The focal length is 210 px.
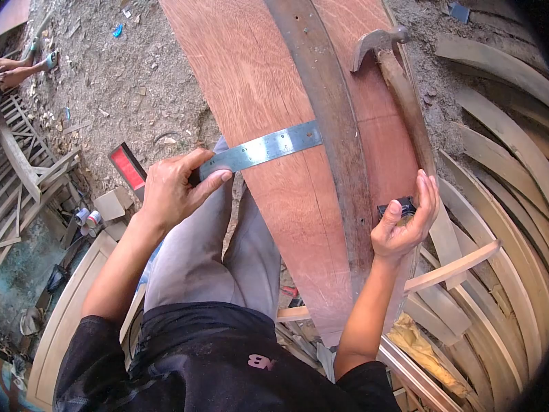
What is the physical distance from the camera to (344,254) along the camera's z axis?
0.378 m

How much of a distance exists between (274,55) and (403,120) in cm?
18.6

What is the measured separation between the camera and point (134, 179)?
0.916 feet

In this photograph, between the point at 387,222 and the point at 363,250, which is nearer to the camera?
the point at 387,222

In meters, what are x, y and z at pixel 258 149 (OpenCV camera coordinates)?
(-0.021, -0.075, 0.270)

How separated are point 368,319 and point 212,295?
12.96 inches

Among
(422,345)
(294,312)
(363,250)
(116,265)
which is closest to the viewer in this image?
(116,265)

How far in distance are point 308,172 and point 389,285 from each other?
24.5 centimetres

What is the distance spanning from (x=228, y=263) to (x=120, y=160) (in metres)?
0.429

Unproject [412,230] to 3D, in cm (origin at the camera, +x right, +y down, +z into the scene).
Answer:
(19.5, 3.3, 24.8)

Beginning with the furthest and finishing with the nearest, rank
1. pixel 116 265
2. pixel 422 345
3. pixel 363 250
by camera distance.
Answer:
1. pixel 422 345
2. pixel 363 250
3. pixel 116 265

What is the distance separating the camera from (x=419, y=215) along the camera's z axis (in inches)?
9.36

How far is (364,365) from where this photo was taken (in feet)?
0.944

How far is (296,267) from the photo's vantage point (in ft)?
1.321

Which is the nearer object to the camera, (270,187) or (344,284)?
(270,187)

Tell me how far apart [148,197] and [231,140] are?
0.460 feet

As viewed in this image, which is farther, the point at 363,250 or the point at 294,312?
the point at 294,312

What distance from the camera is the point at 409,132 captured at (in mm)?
237

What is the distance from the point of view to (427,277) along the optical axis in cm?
47.1

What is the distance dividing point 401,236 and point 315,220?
0.461 feet

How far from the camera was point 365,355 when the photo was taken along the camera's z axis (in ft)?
1.012

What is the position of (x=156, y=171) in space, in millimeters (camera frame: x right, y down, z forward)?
(-155, -46, 245)

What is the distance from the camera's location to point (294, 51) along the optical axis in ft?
0.630
